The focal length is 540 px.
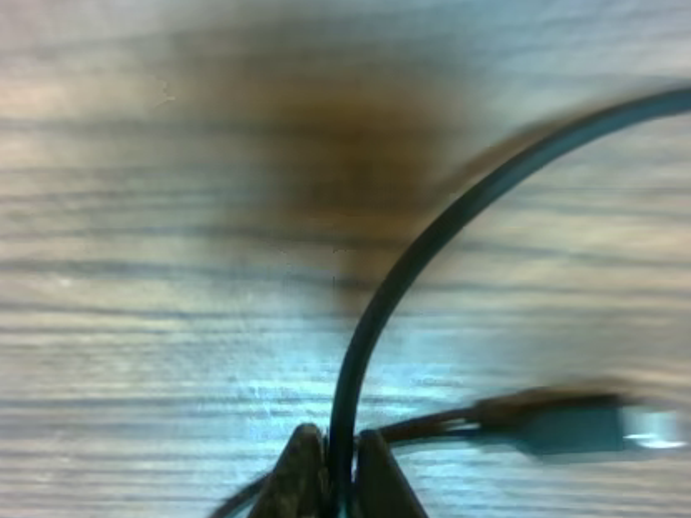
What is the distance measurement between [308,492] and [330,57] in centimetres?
7.6

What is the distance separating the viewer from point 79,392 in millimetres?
128

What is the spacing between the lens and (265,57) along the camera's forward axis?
10.3 centimetres

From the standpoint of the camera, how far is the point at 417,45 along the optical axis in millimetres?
101

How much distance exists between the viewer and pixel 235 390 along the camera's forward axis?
0.126 m

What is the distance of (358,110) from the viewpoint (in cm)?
10.6

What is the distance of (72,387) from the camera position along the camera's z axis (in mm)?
127

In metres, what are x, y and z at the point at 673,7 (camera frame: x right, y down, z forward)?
(0.060, -0.046, 0.098)

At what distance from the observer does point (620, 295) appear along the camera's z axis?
11.5 cm

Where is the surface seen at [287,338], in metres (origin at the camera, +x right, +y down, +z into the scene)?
(-0.013, 0.018, 0.121)

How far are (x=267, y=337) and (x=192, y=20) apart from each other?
66 millimetres

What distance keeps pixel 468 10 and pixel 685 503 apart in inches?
5.01

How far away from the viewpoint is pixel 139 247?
4.56 inches

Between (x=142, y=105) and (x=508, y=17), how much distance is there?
2.85 inches

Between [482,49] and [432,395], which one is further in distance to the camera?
[432,395]

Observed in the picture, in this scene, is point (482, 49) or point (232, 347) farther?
point (232, 347)

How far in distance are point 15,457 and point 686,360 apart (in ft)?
0.530

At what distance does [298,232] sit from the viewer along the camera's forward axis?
0.114 metres

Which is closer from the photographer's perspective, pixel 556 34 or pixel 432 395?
pixel 556 34

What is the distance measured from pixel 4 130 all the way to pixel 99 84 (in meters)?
0.023

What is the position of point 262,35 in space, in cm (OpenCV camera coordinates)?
(-1.6, -4.2, 10.2)
